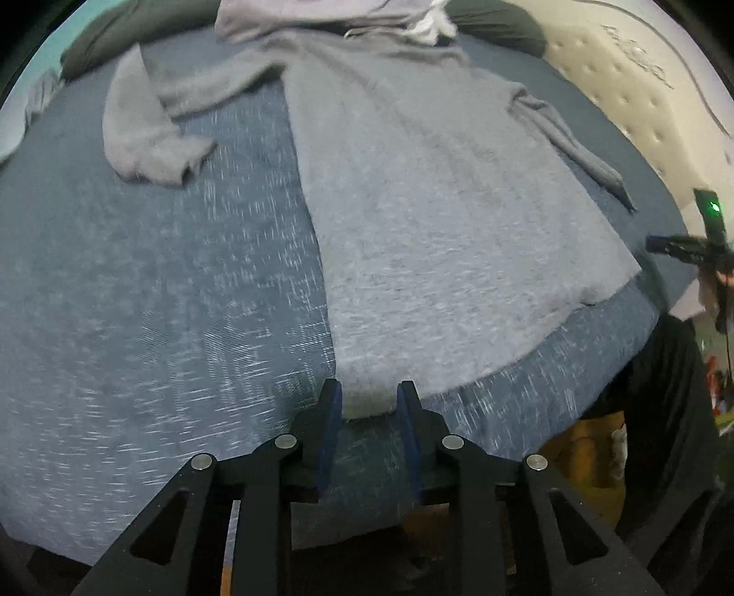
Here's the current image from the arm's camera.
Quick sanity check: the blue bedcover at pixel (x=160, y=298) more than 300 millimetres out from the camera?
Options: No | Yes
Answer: No
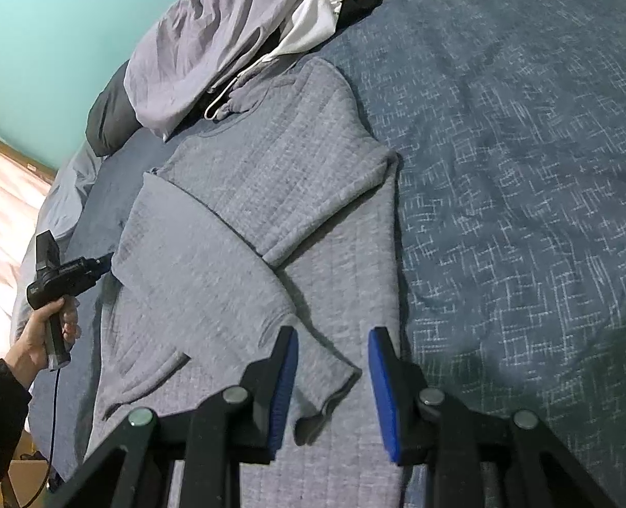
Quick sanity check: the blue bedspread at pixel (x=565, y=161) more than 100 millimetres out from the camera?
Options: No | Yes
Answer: Yes
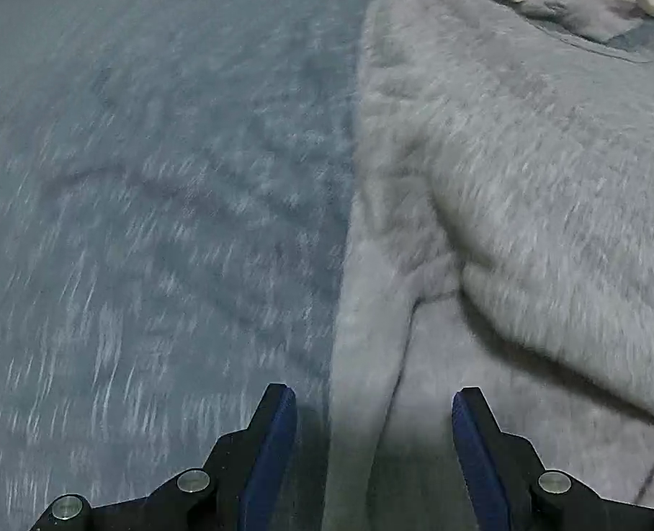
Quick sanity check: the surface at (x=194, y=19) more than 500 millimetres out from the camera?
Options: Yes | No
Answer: No
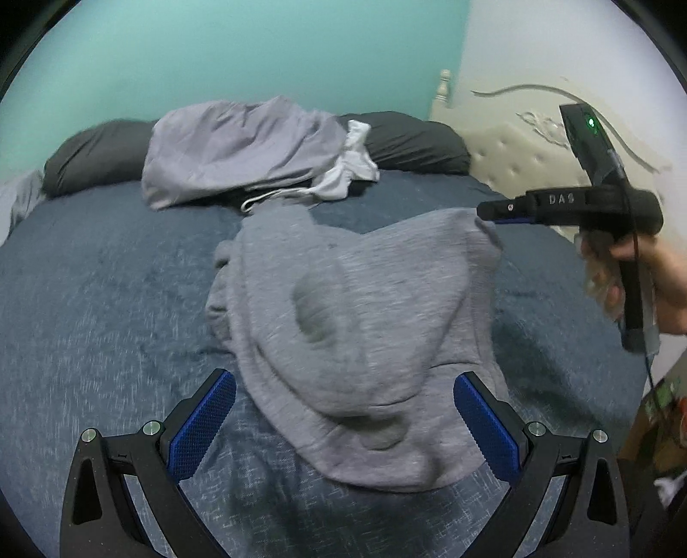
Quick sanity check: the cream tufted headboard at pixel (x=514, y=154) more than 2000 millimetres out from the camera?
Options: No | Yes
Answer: No
